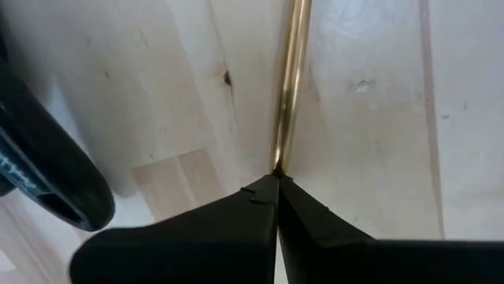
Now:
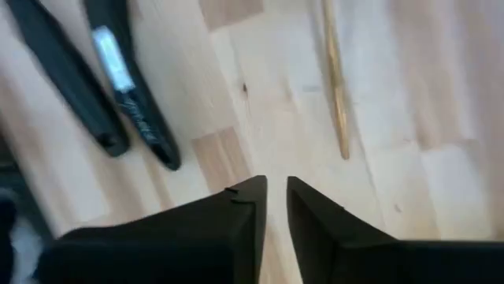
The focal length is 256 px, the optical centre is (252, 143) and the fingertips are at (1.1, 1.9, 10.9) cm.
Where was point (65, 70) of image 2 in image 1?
out of view
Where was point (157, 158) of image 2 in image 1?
[59, 212]
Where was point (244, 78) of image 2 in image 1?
[227, 63]
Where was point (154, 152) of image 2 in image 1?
[49, 206]
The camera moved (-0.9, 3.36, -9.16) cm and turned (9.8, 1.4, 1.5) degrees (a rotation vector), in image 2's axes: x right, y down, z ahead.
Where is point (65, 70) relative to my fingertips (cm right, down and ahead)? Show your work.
Same point in image 1: out of view, so can't triangulate
Estimated depth ≈ 17.8 cm
Right of the camera ≈ -13.2 cm
Down from the camera ≈ -5.1 cm
Offset = (right, down, depth) - fingertips = (-13.2, -5.1, 17.8) - (1.1, 1.9, 10.9) = (-14.3, -7.0, 6.9) cm
Between the fingers? no
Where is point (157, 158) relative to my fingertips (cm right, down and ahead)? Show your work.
Same point in image 1: (59, 212)
Lens distortion: small
With the camera's turn undone = (59, 212) rotated by (-9.8, -1.4, -1.5) degrees = (38, 269)
Disparity in x = 38 - 157 = -119 px
Pixels from centre = 38 - 252 = -214 px
Depth = (focal length * move right - pixels from centre * move ahead) / disparity = (256 * (-0.9) - (-214) * (-9.16)) / (-119) = (-230.4 - 1960.24) / (-119) = -2190.64 / (-119) = 18.4 cm
Right of the camera = (x - centre x) * depth / focal length = (157 - 252) * 18.4 / 256 = -6.8 cm
Down from the camera = (y - centre y) * depth / focal length = (158 - 143) * 18.4 / 256 = 1.1 cm
Offset = (right, down, depth) - fingertips = (-6.8, 1.1, 18.4) - (1.1, 1.9, 10.9) = (-7.9, -0.8, 7.5) cm
Between the fingers? no
